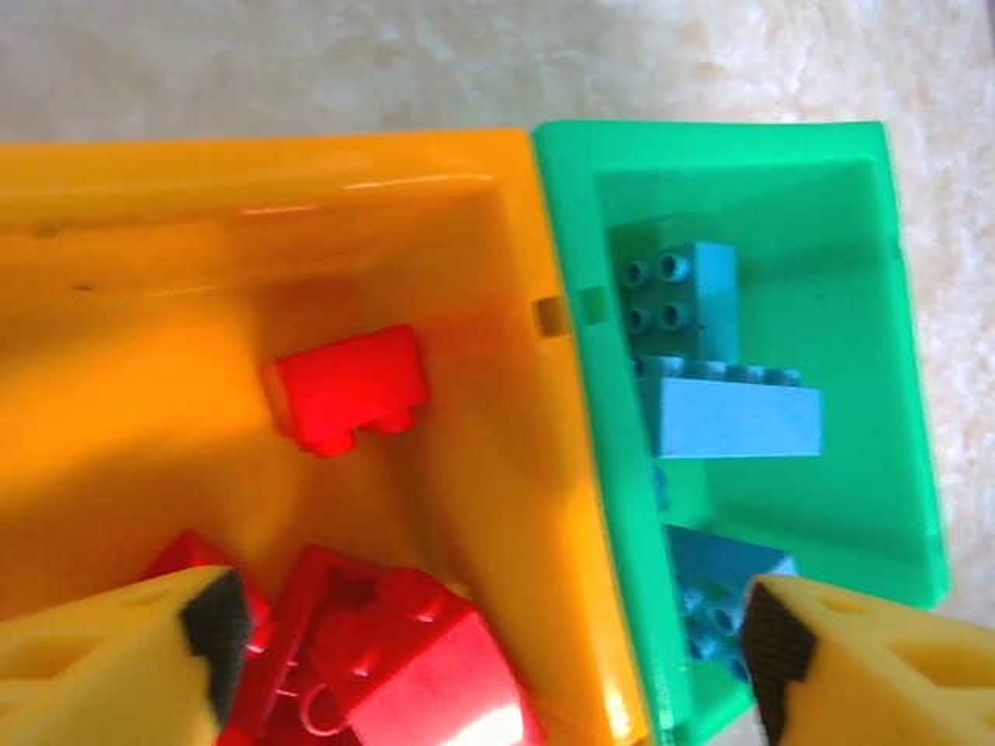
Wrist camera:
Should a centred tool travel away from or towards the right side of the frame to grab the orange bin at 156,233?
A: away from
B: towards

A

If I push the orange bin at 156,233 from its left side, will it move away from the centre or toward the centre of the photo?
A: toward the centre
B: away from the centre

A

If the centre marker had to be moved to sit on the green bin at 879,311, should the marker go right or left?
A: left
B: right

B

